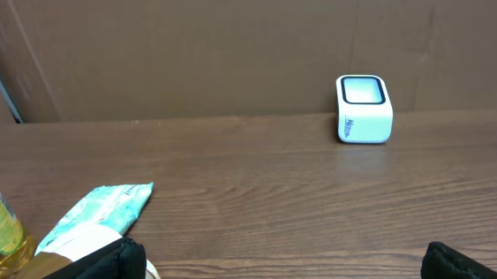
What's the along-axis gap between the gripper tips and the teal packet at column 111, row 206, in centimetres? about 20.5 centimeters
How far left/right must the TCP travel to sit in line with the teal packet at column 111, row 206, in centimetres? left 19.9 centimeters
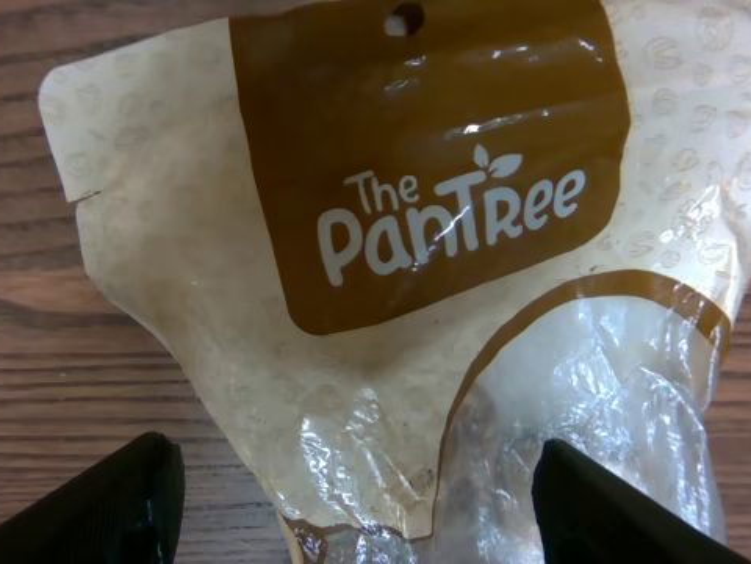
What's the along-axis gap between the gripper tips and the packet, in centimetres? about 1.8 centimeters
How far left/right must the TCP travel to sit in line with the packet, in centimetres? right 1.3 centimeters
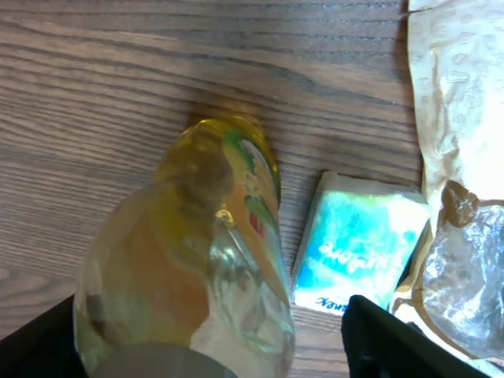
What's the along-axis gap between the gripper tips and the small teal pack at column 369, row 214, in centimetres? about 6.8 centimeters
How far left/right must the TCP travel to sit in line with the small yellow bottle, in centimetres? left 0.7 centimeters
